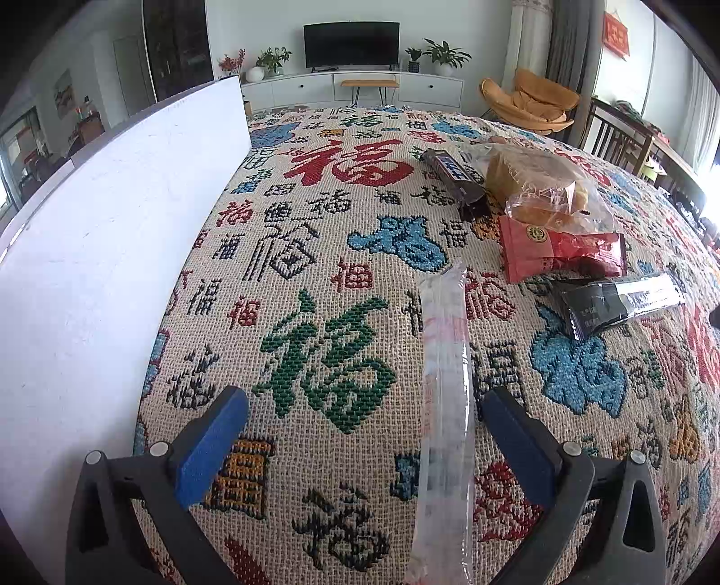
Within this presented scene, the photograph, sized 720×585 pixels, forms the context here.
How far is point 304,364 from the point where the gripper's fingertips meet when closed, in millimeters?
30

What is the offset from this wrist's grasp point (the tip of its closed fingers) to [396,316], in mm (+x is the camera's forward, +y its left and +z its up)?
(2, -16, 31)

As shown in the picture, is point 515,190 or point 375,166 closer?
point 515,190

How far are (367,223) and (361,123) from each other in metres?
0.25

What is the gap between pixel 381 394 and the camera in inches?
4.35

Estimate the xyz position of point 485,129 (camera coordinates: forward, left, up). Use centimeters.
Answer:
(33.8, -19.1, 28.1)

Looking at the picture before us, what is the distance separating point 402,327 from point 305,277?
6.0 centimetres

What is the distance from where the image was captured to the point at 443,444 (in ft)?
0.31

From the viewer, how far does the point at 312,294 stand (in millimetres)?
142

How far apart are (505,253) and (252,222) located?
0.17 meters

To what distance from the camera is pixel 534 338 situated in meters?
0.13

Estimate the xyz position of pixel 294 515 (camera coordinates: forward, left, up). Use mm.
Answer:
(80, 26, -77)

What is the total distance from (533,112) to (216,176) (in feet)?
7.09

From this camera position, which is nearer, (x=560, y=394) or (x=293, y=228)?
(x=560, y=394)

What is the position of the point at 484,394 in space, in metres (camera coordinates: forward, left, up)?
(0.110, -0.053, -0.038)

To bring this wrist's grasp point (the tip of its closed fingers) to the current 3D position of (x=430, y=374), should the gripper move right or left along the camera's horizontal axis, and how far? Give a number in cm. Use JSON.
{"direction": "right", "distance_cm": 2.8}

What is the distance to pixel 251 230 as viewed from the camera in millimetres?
175

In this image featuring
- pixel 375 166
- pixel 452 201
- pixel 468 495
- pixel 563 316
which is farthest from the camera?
pixel 375 166

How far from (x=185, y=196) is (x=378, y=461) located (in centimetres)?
19.4

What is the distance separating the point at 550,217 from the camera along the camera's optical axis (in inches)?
6.22

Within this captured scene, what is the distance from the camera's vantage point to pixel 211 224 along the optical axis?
7.19 inches

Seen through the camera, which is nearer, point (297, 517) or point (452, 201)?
point (297, 517)

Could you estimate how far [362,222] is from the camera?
0.18m

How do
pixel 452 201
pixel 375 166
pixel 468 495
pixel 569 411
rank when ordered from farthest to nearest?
pixel 375 166
pixel 452 201
pixel 569 411
pixel 468 495

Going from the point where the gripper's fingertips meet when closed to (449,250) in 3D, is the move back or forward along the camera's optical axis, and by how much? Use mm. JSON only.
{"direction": "forward", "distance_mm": 33}

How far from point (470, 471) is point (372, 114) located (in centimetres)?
44.9

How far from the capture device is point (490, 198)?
204 millimetres
